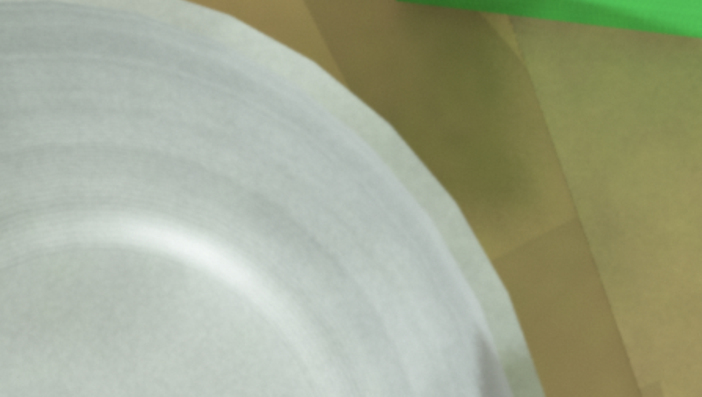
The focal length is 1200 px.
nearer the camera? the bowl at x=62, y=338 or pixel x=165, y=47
Pixel x=165, y=47.
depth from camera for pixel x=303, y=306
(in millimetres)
154 mm.
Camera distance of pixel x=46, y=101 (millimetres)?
152 mm.
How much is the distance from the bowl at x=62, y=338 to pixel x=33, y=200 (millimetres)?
19 mm.
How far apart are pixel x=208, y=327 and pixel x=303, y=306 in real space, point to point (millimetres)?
14 mm.
